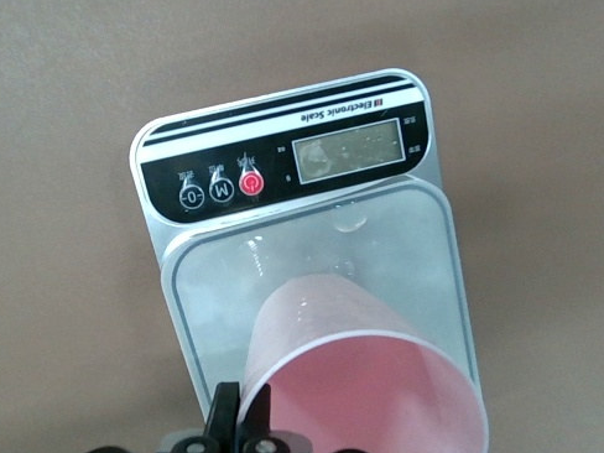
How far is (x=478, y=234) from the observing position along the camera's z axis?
28.4 centimetres

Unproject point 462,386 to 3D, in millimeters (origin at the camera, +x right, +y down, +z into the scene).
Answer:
(53, 54, 163)

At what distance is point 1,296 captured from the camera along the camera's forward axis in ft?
0.778

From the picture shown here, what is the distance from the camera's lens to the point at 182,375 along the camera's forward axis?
0.266 meters

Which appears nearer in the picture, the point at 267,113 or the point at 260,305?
the point at 267,113

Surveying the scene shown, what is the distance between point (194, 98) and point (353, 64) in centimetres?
8.3

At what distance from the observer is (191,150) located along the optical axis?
19.6 centimetres

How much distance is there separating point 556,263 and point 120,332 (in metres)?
0.258

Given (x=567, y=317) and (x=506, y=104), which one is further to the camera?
(x=567, y=317)

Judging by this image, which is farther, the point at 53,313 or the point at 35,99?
the point at 53,313

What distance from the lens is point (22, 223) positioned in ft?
0.761

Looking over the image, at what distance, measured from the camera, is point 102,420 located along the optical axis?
262 millimetres

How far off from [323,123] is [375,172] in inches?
1.27

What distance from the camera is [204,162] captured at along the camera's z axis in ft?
0.650

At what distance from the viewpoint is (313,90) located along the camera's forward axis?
0.670ft

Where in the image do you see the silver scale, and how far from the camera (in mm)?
[300,194], 209 mm

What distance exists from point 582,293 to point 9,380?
0.340 metres

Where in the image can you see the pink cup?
(368, 405)

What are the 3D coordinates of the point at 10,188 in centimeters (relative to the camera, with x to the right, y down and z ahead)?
(-14.4, -1.9, 22.7)
